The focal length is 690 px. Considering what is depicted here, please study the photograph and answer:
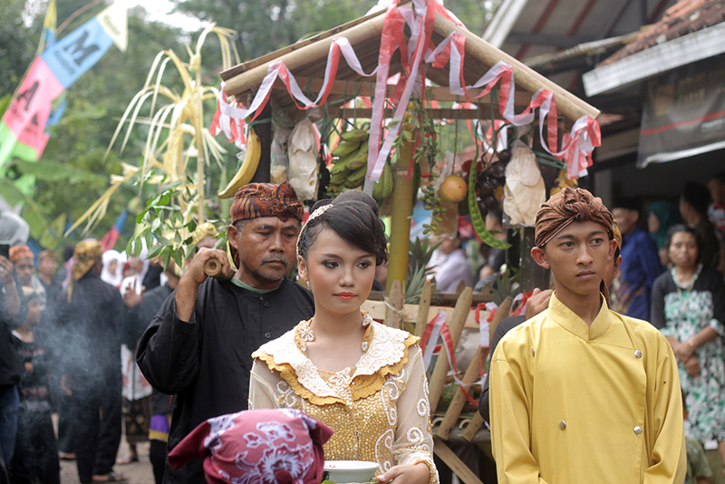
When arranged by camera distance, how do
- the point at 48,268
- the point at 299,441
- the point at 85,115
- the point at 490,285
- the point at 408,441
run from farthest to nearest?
the point at 85,115 → the point at 48,268 → the point at 490,285 → the point at 408,441 → the point at 299,441

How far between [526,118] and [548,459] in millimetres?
2060

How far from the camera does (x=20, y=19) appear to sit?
1488cm

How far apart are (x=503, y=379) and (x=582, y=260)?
0.49m

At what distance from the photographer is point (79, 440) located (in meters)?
6.45

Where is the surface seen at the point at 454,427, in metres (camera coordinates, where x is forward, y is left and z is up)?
(3.83, -0.51, -1.02)

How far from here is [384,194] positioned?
163 inches

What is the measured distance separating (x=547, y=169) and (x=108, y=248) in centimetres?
880

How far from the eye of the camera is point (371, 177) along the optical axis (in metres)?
3.64

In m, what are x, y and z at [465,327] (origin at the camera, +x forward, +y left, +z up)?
(4.02, -0.60, -0.50)

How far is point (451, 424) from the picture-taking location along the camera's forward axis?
3.74 m

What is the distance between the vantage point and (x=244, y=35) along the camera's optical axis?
669 inches

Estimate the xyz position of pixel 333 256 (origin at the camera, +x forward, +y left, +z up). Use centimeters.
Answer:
(210, 9, -4)

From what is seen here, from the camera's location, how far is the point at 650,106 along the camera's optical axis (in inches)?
243

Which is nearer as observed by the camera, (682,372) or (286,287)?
(286,287)

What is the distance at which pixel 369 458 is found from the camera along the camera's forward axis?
6.77ft

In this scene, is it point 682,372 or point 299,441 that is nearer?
point 299,441

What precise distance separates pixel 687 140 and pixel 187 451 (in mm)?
5315

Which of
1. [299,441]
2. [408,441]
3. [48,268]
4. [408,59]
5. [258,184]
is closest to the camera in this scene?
[299,441]

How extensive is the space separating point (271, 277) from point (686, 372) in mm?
3946

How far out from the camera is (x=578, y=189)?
8.11 feet

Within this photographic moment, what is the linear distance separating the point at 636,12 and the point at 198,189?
648 cm

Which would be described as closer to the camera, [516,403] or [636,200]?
[516,403]
